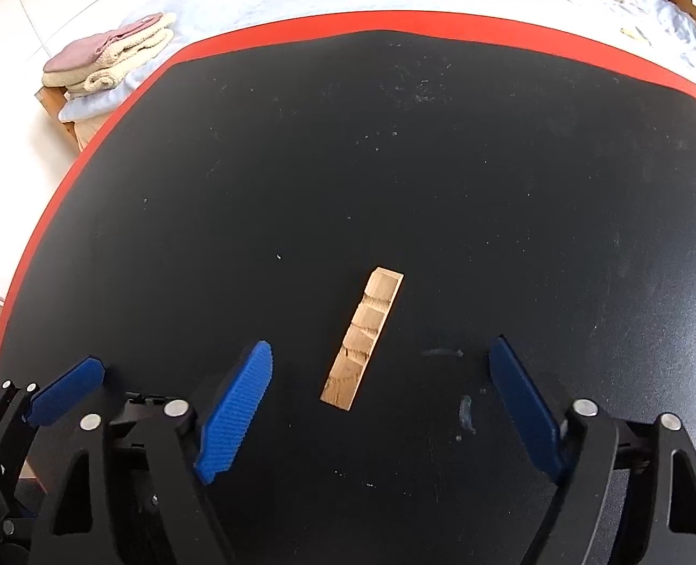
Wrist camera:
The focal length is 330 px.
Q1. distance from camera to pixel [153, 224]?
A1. Approx. 0.18m

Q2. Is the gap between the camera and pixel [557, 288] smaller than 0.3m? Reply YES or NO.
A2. YES

